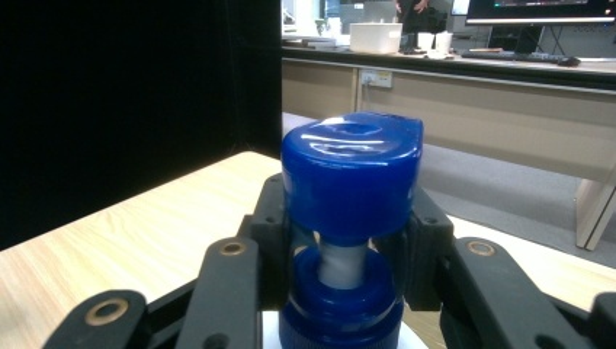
[INFO] sensor-to-pixel (578, 197) distance: 6 feet
[INFO] pixel (148, 55) distance from viewpoint: 4 feet
[INFO] estimated 3D distance, pixel (599, 114) to the blue cap at (352, 170): 5 feet
[INFO] farther-by pixel (493, 105) vs the blue cap at (352, 170): 4 feet
[INFO] dist pixel (578, 197) to pixel (493, 105): 3 feet
[INFO] pixel (241, 170) observed depth: 2 feet
[INFO] straight-line distance pixel (500, 58) to pixel (148, 55): 5 feet
[INFO] depth to pixel (599, 114): 4 feet
